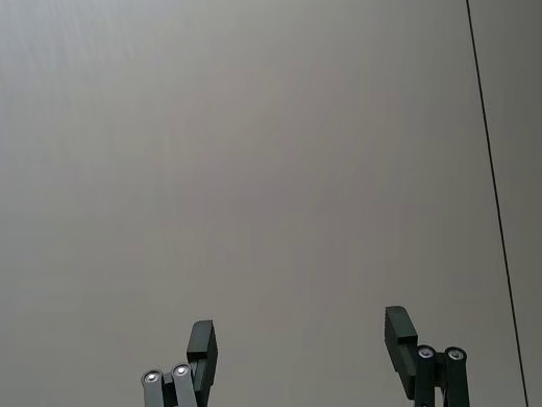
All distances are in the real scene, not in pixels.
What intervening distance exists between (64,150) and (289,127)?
188 millimetres

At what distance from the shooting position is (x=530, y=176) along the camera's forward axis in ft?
1.82

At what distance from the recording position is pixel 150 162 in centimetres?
32.2

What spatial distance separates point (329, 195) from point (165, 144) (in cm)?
16.2

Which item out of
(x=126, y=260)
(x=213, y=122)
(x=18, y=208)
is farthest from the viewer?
(x=213, y=122)

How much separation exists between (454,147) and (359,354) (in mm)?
265

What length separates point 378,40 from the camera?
1.420ft

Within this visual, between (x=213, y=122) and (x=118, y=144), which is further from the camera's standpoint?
(x=213, y=122)

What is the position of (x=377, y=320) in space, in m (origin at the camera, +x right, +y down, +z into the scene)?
(0.110, 0.120, 0.420)

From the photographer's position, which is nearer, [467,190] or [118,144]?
[118,144]

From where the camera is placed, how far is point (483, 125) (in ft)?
1.67

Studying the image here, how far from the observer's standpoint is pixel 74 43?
299mm

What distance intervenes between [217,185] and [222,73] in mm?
96

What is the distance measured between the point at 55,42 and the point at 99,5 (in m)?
0.04

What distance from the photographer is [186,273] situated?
1.086ft

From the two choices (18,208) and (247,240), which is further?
(247,240)

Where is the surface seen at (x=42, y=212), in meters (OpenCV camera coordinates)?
(-0.158, 0.006, 0.286)

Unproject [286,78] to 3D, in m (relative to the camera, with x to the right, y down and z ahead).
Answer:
(0.014, -0.116, 0.379)

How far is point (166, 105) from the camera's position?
32.9 centimetres

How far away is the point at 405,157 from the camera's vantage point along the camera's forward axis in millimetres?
445

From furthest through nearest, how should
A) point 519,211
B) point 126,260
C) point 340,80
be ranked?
point 519,211 > point 340,80 > point 126,260

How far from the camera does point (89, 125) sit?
11.92 inches

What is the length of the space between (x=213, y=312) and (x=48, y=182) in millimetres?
158
